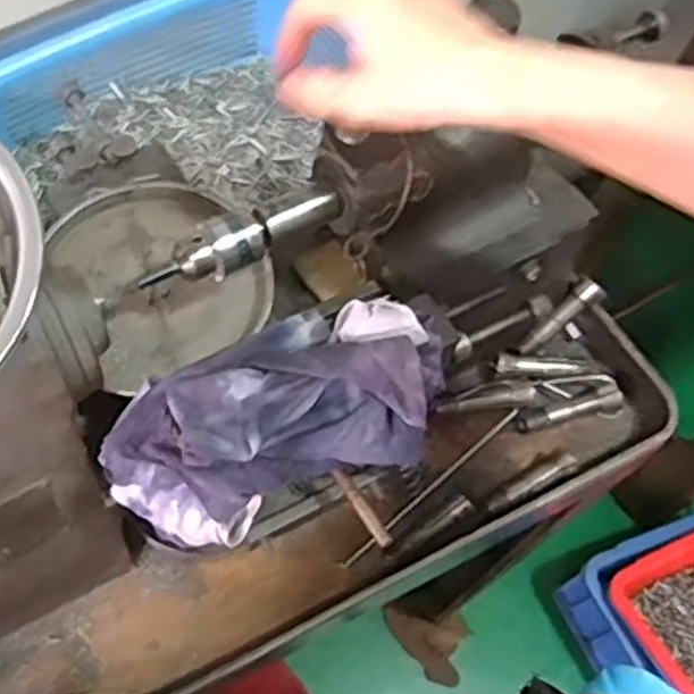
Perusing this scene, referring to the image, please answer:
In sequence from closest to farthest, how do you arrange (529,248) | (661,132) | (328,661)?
(661,132) < (529,248) < (328,661)

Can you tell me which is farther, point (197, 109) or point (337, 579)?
point (197, 109)

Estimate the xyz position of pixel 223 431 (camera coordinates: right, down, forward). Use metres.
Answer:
(-0.060, 0.041, 0.385)

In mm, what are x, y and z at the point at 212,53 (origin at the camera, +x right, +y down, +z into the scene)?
(-127, -259, 766)

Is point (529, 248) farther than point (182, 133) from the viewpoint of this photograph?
No

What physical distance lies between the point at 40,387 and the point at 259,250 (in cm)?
14.6

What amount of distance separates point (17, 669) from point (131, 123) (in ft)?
1.524

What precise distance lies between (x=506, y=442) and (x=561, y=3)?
1.067 meters

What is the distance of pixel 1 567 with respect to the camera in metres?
0.468

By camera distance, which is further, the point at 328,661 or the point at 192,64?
the point at 328,661

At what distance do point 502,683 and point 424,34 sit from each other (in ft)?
3.612

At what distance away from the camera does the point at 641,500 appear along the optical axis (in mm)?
1433

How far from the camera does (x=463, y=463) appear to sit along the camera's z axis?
2.240ft

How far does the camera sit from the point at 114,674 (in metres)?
0.556

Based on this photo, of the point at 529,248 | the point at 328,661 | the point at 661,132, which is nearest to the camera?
the point at 661,132

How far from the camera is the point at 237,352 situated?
44.0cm

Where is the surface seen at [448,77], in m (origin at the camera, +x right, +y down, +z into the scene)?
(0.040, -0.119, 0.407)

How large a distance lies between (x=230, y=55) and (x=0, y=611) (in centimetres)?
52.6

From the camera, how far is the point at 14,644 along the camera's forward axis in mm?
551

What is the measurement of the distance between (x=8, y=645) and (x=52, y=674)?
4.0 centimetres

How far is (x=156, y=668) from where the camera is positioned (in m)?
0.566

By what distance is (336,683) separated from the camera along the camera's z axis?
1.218 meters

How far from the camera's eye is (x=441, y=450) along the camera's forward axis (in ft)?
2.218
